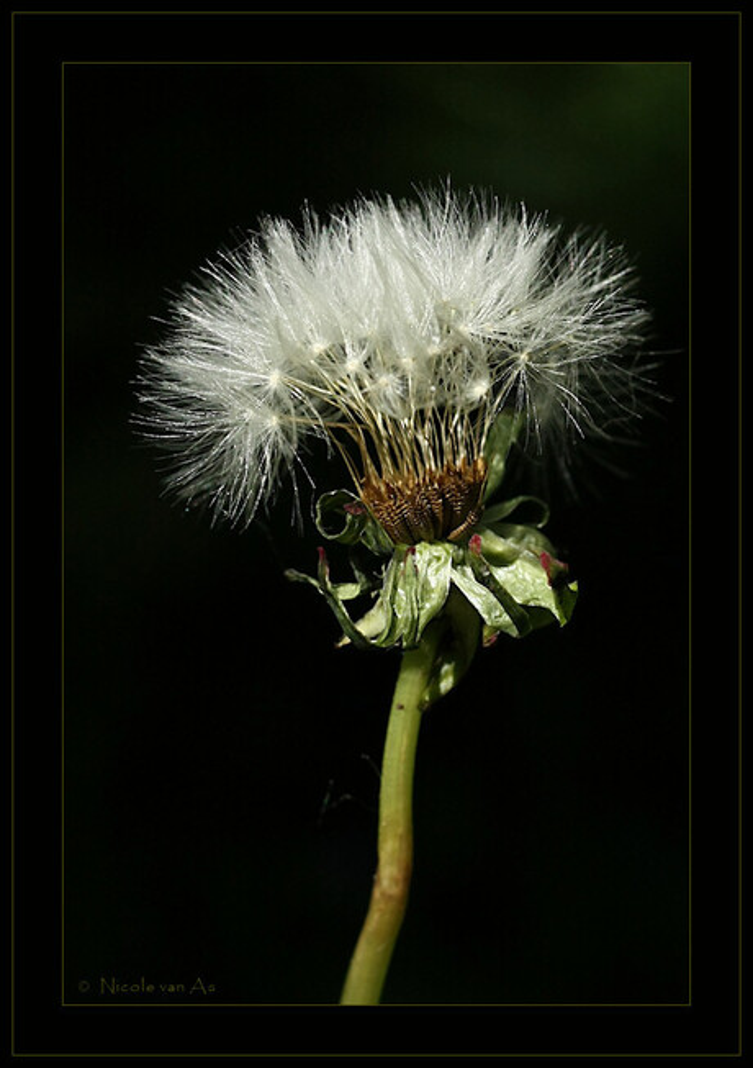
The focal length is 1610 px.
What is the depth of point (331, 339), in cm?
13.3
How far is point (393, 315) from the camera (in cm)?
13.1
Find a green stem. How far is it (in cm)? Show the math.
Location: (393, 826)
Edge pixels: (367, 1003), (432, 623)
Span in the image = sqrt((432 - 367)^2 + (1003 - 623)^2) = 386 px
Real span: about 3.0 cm
Depth = focal length * real span / span in the image = 1610 * 3.0 / 386 = 12.5 cm
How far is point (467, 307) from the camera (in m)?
0.134
